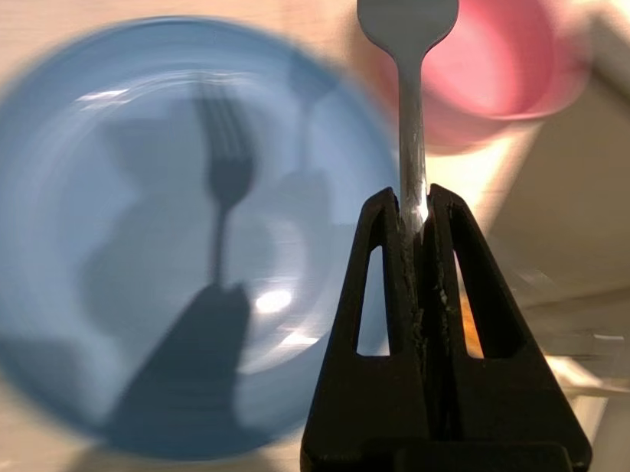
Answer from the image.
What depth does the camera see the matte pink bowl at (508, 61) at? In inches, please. Around 12.0 inches
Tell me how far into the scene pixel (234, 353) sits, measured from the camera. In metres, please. Around 0.228 metres
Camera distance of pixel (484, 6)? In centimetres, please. Around 30.6 centimetres
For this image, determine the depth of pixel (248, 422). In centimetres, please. Around 21.6 centimetres
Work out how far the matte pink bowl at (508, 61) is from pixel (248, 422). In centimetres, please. Around 25.9 centimetres
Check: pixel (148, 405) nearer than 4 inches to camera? No
